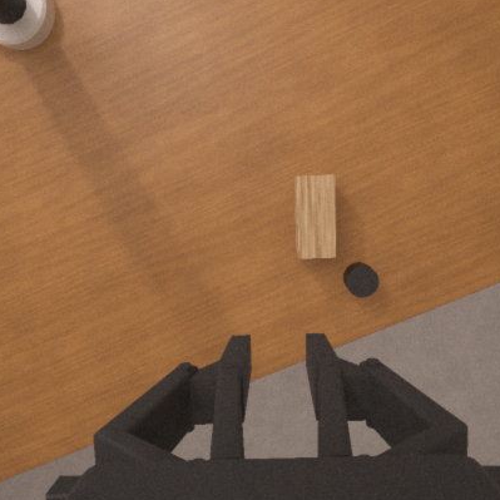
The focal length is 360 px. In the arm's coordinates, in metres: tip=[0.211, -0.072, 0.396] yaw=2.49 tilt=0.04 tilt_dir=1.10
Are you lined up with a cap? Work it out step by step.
Cap: at (361, 280)
Going straight down, the gripper lands at: (273, 238)
Gap right in the image: about 0.108 m
Gap up in the image: about -0.052 m
Image right, in the arm's axes = (cos(yaw), sin(yaw)) = (cos(2.49), sin(2.49)) = (-0.795, 0.606)
Image up, in the arm's axes = (-sin(yaw), cos(yaw)) = (-0.606, -0.795)
Move = gap right * image right + gap up * image up = 0.108 * (-0.795, 0.606) + (-0.052) * (-0.606, -0.795) = (-0.054, 0.107) m
Goal = tip + move = (0.211, -0.072) + (-0.054, 0.107) = (0.157, 0.035) m
Distance to move = sqrt((-0.054)^2 + 0.107^2) = 0.120 m
Lined up (within 0.02 m)? 0.120 >= 0.02, so no
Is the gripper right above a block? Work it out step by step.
Block: at (315, 216)
Going straight down, the gripper lands at: (273, 238)
Gap right in the image: about 0.048 m
Gap up in the image: about 0.033 m
Image right, in the arm's axes = (cos(yaw), sin(yaw)) = (cos(2.49), sin(2.49)) = (-0.795, 0.606)
Image up, in the arm's axes = (-sin(yaw), cos(yaw)) = (-0.606, -0.795)
Move = gap right * image right + gap up * image up = 0.048 * (-0.795, 0.606) + 0.033 * (-0.606, -0.795) = (-0.058, 0.003) m
Goal = tip + move = (0.211, -0.072) + (-0.058, 0.003) = (0.153, -0.069) m
Distance to move = sqrt((-0.058)^2 + 0.003^2) = 0.058 m
Lined up (within 0.02 m)? 0.058 >= 0.02, so no
